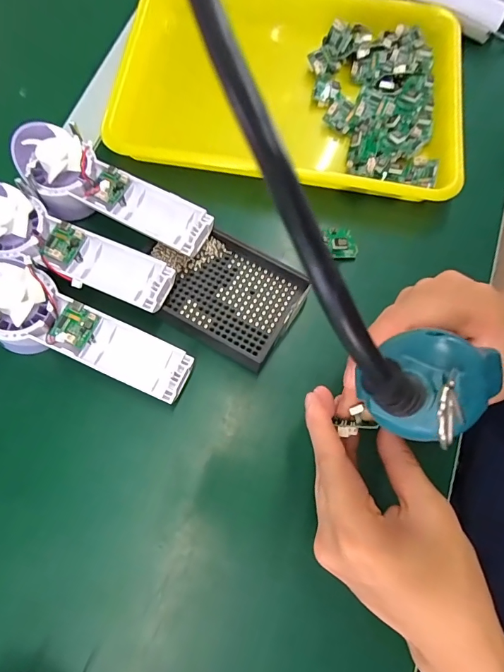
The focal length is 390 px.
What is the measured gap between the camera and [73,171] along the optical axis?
34.6 cm

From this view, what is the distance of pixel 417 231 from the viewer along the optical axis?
410 millimetres

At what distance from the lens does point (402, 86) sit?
1.476 ft

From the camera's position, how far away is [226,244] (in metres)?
0.357

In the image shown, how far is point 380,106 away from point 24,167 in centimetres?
33.1

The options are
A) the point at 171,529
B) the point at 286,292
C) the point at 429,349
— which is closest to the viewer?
the point at 429,349

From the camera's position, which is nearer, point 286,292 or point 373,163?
point 286,292

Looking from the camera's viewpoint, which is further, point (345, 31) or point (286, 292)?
point (345, 31)

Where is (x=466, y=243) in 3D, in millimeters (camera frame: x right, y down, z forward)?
(205, -84, 414)

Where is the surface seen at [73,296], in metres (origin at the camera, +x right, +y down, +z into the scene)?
(-0.142, -0.028, 0.306)

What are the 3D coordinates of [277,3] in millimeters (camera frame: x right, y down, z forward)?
(23, -347, 479)

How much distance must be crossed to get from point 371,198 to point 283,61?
0.727ft

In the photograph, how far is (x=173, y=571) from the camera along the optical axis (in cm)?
26.0

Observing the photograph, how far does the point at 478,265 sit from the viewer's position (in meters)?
0.414

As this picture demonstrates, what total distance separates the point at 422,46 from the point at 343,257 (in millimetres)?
266

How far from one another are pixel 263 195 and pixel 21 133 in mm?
212

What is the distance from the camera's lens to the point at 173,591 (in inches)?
9.92

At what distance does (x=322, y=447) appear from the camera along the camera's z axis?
219 mm

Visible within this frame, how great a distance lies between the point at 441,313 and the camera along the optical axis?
209 mm

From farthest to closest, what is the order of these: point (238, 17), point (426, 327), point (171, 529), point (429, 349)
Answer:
point (238, 17)
point (171, 529)
point (426, 327)
point (429, 349)

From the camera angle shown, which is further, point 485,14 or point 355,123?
point 485,14

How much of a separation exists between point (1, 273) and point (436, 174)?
39.2cm

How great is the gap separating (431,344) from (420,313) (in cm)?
9.6
